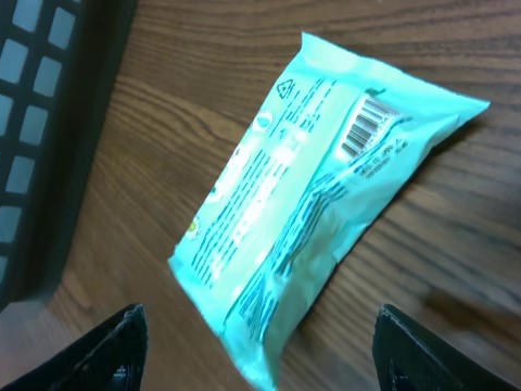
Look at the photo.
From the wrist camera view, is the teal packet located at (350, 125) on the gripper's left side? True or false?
false
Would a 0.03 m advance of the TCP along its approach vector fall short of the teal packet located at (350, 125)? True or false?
true
